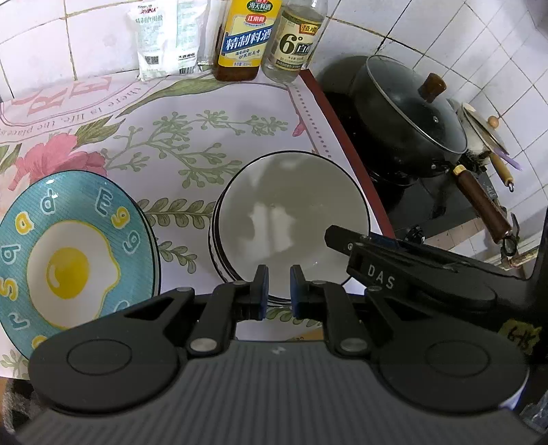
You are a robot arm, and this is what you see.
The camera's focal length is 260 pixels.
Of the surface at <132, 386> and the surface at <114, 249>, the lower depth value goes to the surface at <132, 386>.
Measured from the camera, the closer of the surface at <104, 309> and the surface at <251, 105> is the surface at <104, 309>.
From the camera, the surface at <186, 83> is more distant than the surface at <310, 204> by fourteen centimetres.
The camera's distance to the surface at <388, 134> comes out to thirty-seven centimetres.
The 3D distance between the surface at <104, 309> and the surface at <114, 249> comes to six centimetres.
